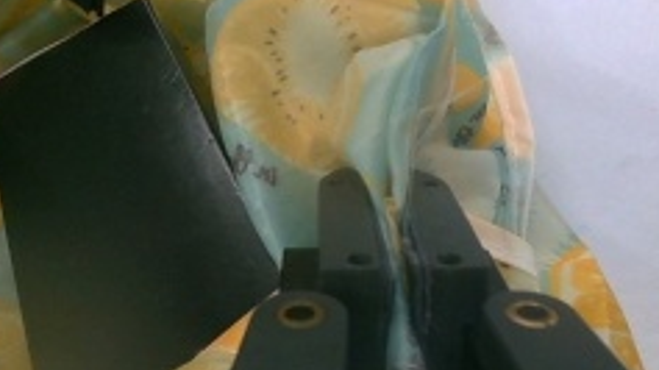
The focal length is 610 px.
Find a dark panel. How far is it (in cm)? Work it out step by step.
Pixel: (112, 210)
Edges: (13, 254), (222, 157)
Size in pixels = sqrt((222 - 13)^2 + (254 - 157)^2) = 230 px
True size ≈ 4.4 cm
Distance = focal length * true size / size in pixels = 610 * 4.4 / 230 = 11.7 cm
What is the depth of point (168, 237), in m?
0.103
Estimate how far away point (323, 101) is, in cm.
11.3
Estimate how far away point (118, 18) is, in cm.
14.6
